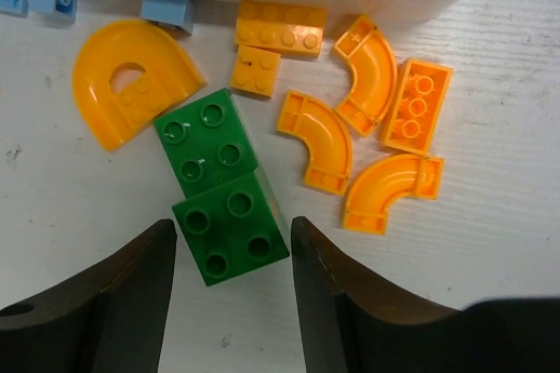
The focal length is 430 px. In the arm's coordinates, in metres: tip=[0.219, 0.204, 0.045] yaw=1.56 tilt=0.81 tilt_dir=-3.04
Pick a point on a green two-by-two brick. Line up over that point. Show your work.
Green two-by-two brick: at (227, 217)
Going straight down, the gripper lands at: (233, 225)
Offset right in the picture ≈ -0.002 m
Offset up in the picture ≈ 0.003 m
Picture right, in the arm's axes = (cos(yaw), sin(yaw)) = (cos(1.56), sin(1.56)) = (0.011, 1.000)
Picture up, in the arm's axes = (-sin(yaw), cos(yaw)) = (-1.000, 0.011)
Move = offset right · picture right + offset up · picture up = -0.002 · (0.011, 1.000) + 0.003 · (-1.000, 0.011) = (-0.003, -0.002) m
Target = tip + move = (0.219, 0.204) + (-0.003, -0.002) = (0.216, 0.202) m
Length of the move = √((-0.003)² + (-0.002)²) = 0.004 m
Lined up already (within 0.02 m)? 0.004 < 0.02, so yes
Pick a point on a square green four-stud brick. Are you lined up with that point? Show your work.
Square green four-stud brick: at (203, 136)
Going straight down, the gripper lands at: (233, 225)
Offset right in the picture ≈ -0.012 m
Offset up in the picture ≈ 0.032 m
Picture right, in the arm's axes = (cos(yaw), sin(yaw)) = (cos(1.56), sin(1.56)) = (0.011, 1.000)
Picture up, in the arm's axes = (-sin(yaw), cos(yaw)) = (-1.000, 0.011)
Move = offset right · picture right + offset up · picture up = -0.012 · (0.011, 1.000) + 0.032 · (-1.000, 0.011) = (-0.032, -0.012) m
Target = tip + move = (0.219, 0.204) + (-0.032, -0.012) = (0.187, 0.192) m
Length of the move = √((-0.032)² + (-0.012)²) = 0.034 m
Lined up (within 0.02 m)? 0.034 ≥ 0.02, so no
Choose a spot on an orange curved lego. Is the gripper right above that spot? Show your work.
Orange curved lego: at (306, 119)
Going straight down, the gripper lands at: (233, 225)
Offset right in the picture ≈ 0.026 m
Offset up in the picture ≈ 0.037 m
Picture right, in the arm's axes = (cos(yaw), sin(yaw)) = (cos(1.56), sin(1.56)) = (0.011, 1.000)
Picture up, in the arm's axes = (-sin(yaw), cos(yaw)) = (-1.000, 0.011)
Move = offset right · picture right + offset up · picture up = 0.026 · (0.011, 1.000) + 0.037 · (-1.000, 0.011) = (-0.037, 0.026) m
Target = tip + move = (0.219, 0.204) + (-0.037, 0.026) = (0.182, 0.230) m
Length of the move = √((-0.037)² + 0.026²) = 0.045 m
Lined up (within 0.02 m)? 0.045 ≥ 0.02, so no
